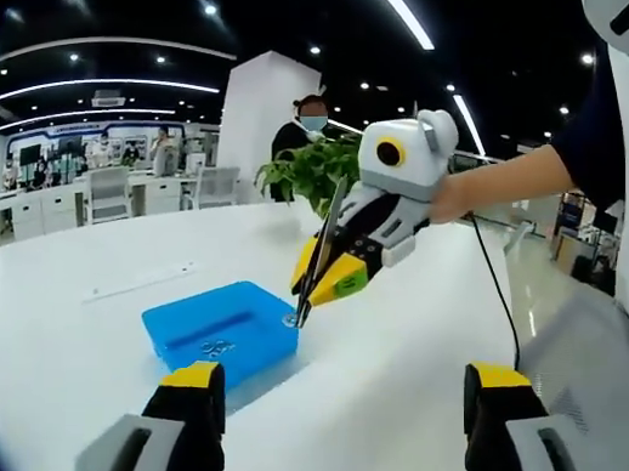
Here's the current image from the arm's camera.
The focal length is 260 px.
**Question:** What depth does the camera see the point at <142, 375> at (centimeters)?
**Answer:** 20.4 cm

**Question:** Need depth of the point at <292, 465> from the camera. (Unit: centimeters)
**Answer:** 14.4 cm

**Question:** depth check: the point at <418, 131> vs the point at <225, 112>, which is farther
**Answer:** the point at <225, 112>

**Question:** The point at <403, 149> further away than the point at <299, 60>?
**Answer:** no

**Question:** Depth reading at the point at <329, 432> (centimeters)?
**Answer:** 18.2 cm

